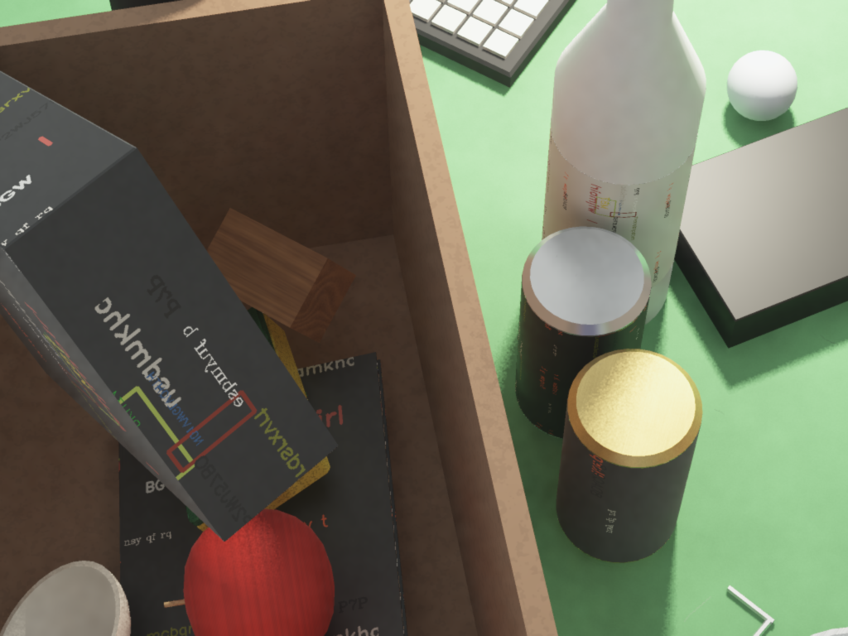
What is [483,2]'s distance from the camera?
1.17 meters

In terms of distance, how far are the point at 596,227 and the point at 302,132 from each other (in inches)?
6.58

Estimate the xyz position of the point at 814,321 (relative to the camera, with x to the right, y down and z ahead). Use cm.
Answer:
(22.6, 0.2, 106.0)

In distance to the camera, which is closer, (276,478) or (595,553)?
(276,478)

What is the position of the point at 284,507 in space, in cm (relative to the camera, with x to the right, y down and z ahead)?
(-7.3, 9.9, 95.9)

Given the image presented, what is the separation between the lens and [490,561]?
2.718 feet

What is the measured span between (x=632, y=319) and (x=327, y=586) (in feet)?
0.67

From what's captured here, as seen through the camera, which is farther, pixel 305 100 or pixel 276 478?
pixel 305 100

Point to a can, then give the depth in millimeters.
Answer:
(575,315), 922 millimeters

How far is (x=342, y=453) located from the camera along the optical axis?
0.97 meters

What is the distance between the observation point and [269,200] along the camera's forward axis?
104.0 centimetres

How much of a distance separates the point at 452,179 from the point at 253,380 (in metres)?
0.39

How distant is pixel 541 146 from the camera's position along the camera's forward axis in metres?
1.13

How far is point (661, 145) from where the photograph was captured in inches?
35.61

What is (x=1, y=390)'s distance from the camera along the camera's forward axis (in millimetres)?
1040

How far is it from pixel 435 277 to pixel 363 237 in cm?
22.2

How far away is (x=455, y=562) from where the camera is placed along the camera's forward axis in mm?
982

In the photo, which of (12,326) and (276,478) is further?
(12,326)
